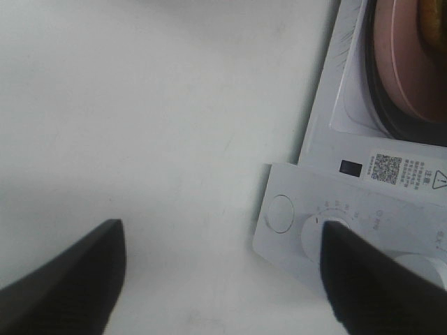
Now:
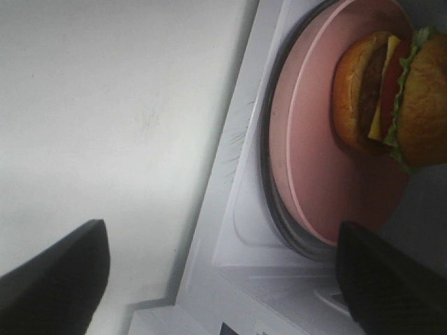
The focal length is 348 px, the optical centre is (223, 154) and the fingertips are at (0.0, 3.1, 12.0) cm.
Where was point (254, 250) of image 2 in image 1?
[358, 126]
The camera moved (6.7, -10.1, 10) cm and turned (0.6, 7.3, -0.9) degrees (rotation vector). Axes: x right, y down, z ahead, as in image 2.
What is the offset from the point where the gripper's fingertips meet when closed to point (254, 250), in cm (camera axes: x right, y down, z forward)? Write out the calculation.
Match in image 1: (358, 126)
Lens distortion: small
Corrected for the turn = (358, 126) rotated by (-0.6, -7.3, 0.9) degrees = (309, 132)
Parallax in y = 132 − 250 = -118 px
Pixels from centre = 132 − 154 = -22 px
Depth = (focal length × move down − pixels from centre × move ahead) ÷ parallax = (348 × (-10.1) − (-22) × 10) ÷ (-118) = (-3514.8 − (-220)) ÷ (-118) = -3294.8 ÷ (-118) = 27.9 cm
Right of the camera = (x − centre x) × depth ÷ focal length = (254 − 223) × 27.9 ÷ 348 = 2.5 cm
Down from the camera = (y − centre y) × depth ÷ focal length = (250 − 154) × 27.9 ÷ 348 = 7.7 cm
From the fingertips = (right, down, depth) − fingertips = (2.5, 7.7, 27.9) − (0.0, 3.1, 12.0) = (2.5, 4.6, 15.9) cm
Would the fingertips close on that exact spot? no
